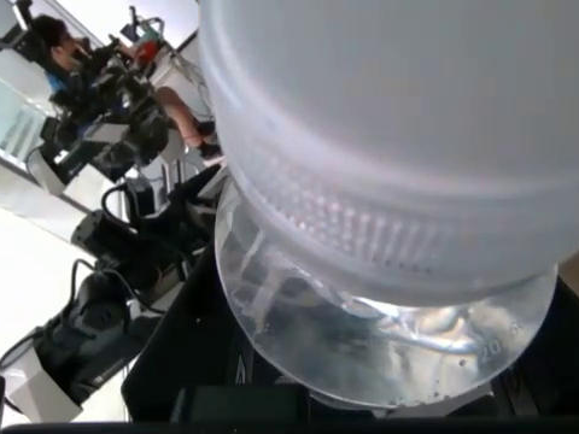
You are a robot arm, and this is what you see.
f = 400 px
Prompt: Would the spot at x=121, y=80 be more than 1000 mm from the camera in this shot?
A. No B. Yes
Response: B

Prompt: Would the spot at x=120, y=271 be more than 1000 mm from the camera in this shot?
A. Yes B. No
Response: B

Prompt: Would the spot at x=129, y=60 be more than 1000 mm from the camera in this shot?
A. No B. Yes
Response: B

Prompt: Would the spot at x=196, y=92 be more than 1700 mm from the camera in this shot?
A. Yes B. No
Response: A

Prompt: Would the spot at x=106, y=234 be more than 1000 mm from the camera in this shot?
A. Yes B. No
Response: B

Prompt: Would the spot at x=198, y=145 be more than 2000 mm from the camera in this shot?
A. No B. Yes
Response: B

